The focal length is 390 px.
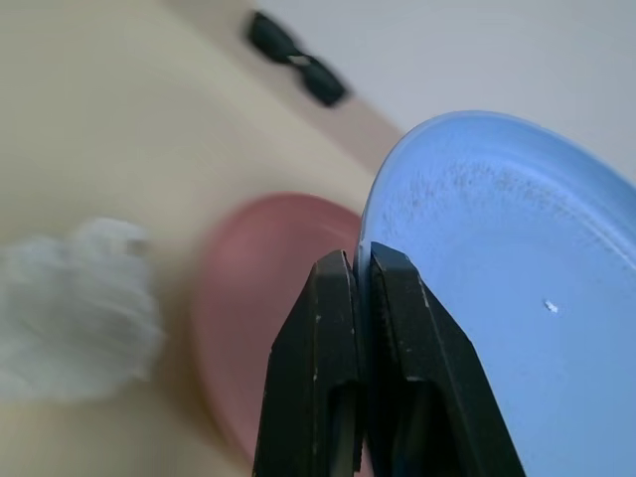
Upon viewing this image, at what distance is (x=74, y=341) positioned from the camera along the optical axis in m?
0.15

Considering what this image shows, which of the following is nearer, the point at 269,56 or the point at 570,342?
the point at 570,342

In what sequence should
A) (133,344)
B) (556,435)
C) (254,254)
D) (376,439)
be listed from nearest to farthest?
(376,439) < (556,435) < (133,344) < (254,254)

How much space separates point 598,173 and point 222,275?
7.57 inches

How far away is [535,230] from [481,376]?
0.13 m

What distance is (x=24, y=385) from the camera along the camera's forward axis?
135 mm

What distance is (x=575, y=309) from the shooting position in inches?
6.23

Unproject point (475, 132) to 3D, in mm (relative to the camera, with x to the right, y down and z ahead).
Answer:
(67, -44, 163)

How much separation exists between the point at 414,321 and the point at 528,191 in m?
0.14

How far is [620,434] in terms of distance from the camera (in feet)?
0.43

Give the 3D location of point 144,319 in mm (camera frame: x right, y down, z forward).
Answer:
(-75, 36, 173)

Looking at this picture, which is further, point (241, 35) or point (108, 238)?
point (241, 35)

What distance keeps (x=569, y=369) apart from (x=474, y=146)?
91 mm

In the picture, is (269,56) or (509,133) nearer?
(509,133)

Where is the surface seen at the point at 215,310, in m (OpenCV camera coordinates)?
(-0.048, 0.035, 0.189)

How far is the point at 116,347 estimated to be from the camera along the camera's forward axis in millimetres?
158

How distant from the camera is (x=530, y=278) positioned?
0.15 m

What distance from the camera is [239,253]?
22.9cm

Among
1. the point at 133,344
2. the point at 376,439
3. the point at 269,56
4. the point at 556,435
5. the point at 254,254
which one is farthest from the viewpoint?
the point at 269,56

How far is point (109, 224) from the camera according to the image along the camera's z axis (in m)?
0.20

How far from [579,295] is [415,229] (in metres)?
0.09

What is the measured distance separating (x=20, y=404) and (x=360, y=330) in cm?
13.3

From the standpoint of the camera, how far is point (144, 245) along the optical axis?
20.2 centimetres
